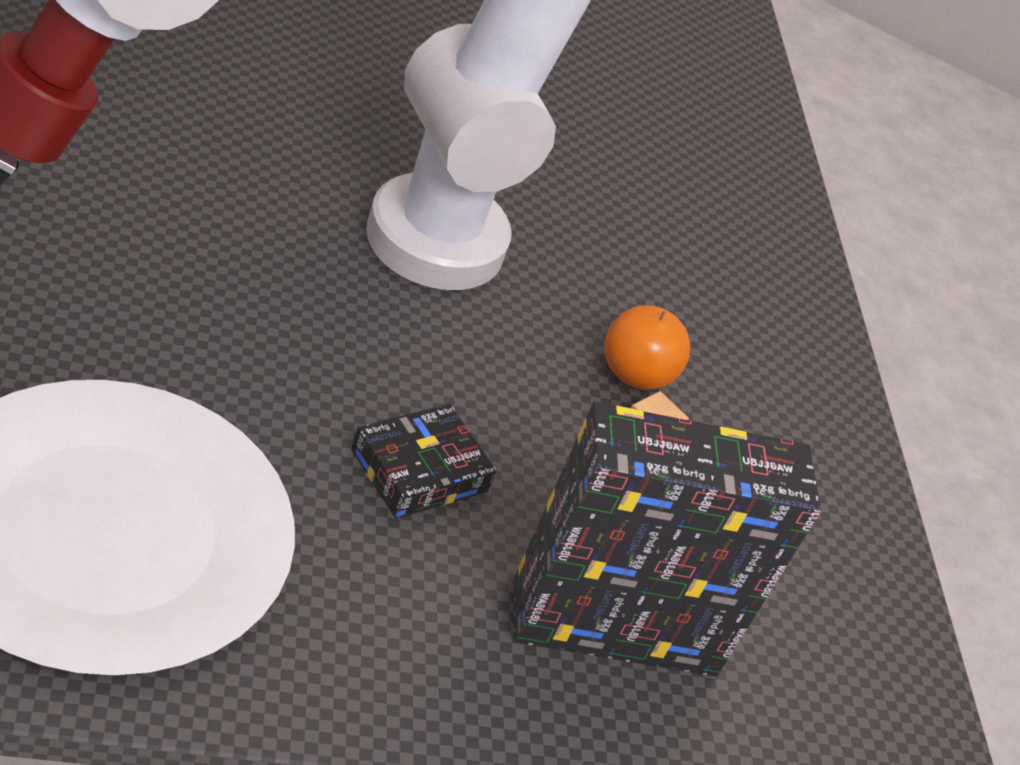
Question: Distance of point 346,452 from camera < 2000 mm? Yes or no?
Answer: yes

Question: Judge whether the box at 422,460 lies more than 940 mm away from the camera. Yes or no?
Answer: yes

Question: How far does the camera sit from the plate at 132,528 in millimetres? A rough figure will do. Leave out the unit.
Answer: 1172

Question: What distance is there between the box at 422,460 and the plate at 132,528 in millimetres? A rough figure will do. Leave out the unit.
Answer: 226

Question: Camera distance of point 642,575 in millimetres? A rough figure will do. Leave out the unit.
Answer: 1145

